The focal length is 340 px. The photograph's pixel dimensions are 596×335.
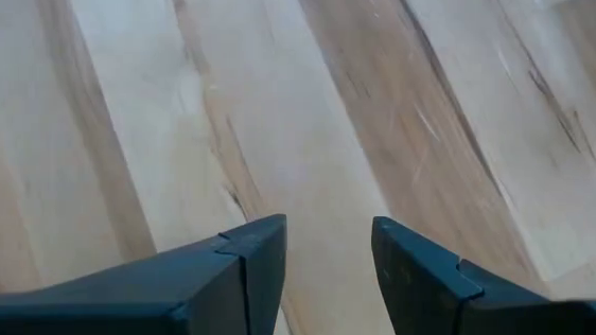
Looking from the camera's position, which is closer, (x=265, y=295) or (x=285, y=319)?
(x=265, y=295)

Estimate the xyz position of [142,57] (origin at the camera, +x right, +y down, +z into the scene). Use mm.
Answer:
(-63, -45, 139)

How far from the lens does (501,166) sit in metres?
0.129

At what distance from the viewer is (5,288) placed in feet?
0.419

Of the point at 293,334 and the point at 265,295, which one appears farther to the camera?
the point at 293,334

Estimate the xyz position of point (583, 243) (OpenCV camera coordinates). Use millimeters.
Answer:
(106, 28, 125)

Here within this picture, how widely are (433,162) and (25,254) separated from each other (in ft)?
0.524

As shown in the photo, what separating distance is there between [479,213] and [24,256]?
0.569 ft

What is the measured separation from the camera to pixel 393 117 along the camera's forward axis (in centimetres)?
13.2

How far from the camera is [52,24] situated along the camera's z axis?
14.1cm

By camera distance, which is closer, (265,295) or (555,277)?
(265,295)

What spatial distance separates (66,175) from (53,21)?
0.065 meters

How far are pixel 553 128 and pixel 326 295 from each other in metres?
0.109

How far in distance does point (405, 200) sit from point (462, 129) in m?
0.036

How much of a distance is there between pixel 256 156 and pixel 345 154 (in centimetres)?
3.4

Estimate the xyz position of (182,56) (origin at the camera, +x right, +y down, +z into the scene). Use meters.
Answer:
(-0.047, -0.045, 0.139)

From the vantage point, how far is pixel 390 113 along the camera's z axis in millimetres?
132

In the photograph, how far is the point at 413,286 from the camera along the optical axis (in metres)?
0.075

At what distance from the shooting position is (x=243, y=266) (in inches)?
2.66

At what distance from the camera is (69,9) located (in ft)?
0.465

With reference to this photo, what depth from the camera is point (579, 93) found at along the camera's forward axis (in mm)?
134
